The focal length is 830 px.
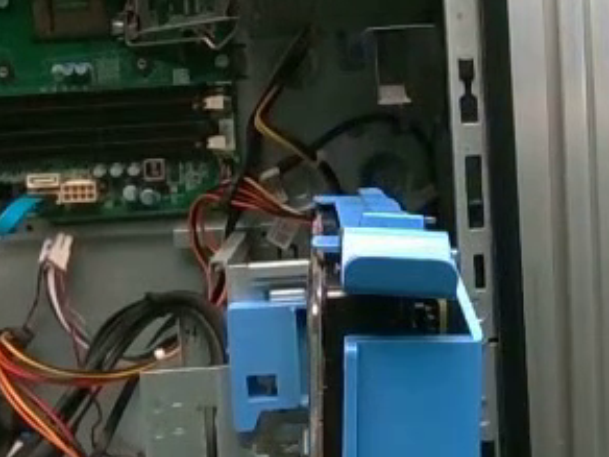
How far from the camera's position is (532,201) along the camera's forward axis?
0.469 m

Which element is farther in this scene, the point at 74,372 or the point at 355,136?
the point at 355,136

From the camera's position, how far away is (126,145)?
1.440ft

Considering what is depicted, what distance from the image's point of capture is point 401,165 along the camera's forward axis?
0.453 meters

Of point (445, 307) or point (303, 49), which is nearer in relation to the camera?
point (445, 307)

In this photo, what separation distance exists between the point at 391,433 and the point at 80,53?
36.5cm

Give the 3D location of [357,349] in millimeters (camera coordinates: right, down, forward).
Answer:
(8, 17, 120)

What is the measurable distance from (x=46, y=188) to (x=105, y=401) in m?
0.122

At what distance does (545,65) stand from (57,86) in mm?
271

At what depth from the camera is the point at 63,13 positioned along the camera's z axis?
43.5 centimetres

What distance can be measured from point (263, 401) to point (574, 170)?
0.254 m

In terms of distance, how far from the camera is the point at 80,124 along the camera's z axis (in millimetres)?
439

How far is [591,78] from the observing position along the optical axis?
46.2cm

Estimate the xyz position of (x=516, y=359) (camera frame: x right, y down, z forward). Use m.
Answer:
(0.077, 0.047, 0.301)

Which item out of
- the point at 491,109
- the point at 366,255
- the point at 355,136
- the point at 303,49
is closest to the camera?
the point at 366,255

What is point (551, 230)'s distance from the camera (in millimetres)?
471

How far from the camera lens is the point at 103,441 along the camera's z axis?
456 millimetres
